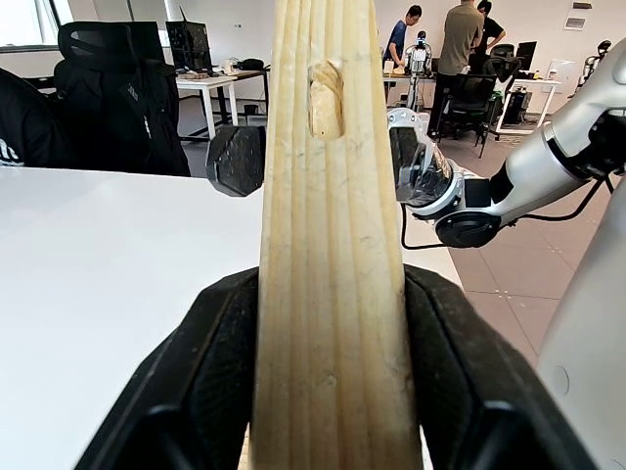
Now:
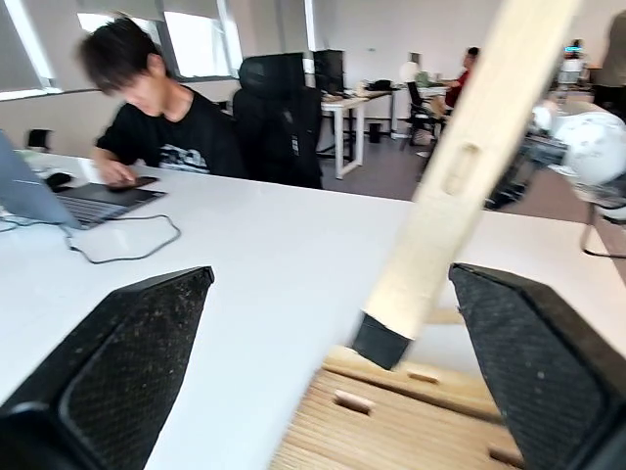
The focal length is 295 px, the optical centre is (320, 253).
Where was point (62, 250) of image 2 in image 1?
out of view
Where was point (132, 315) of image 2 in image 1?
on the gripper
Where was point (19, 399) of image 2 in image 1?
on the gripper
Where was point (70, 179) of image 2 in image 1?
out of view
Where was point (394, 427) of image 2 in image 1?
hidden
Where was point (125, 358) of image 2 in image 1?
on the gripper
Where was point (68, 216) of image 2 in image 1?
out of view
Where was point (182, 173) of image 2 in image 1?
out of view
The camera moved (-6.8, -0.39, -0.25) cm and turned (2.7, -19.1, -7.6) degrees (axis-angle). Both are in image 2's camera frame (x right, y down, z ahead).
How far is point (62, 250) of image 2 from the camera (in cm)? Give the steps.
Same point in image 1: out of view, so can't triangulate
Depth by eye ≈ 59.4 cm
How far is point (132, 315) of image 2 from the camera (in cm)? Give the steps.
Same point in image 1: it moves with the camera, so can't triangulate
Depth by eye ≈ 6.1 cm
